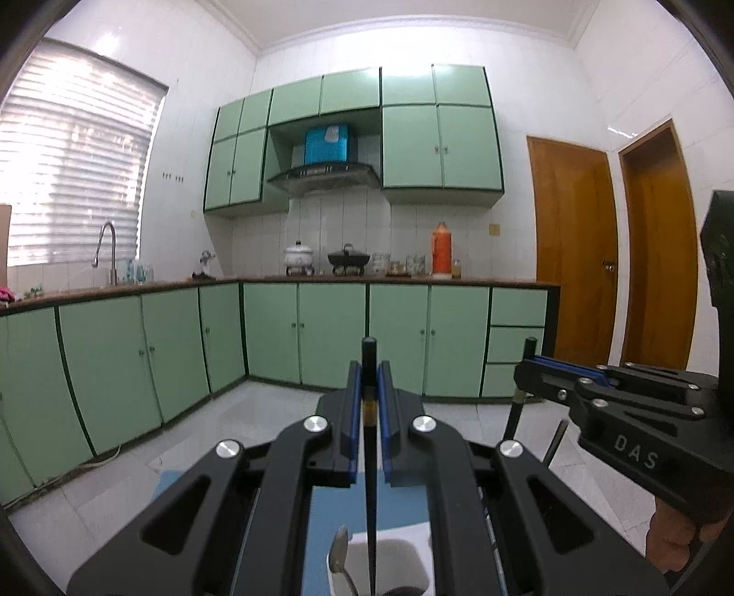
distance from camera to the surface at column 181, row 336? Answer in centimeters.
The depth is 132 centimeters.
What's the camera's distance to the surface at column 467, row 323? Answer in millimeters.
1577 millimeters or so.
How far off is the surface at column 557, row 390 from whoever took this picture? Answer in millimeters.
The camera is 110 millimeters from the surface at column 557, row 390.
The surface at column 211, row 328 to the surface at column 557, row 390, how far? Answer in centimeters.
Somewhere around 185 centimeters.
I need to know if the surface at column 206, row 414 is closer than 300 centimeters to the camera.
yes
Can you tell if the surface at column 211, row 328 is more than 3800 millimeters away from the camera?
no
